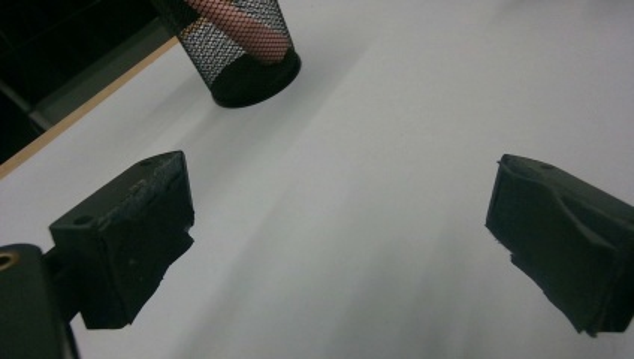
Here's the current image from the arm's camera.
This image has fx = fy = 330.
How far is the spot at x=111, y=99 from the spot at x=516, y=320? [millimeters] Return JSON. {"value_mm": 418}
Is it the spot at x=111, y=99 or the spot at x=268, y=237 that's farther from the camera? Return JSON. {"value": "spot at x=111, y=99"}
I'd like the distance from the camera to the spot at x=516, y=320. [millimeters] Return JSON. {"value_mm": 111}
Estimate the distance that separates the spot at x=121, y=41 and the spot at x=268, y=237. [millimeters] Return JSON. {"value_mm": 1800}
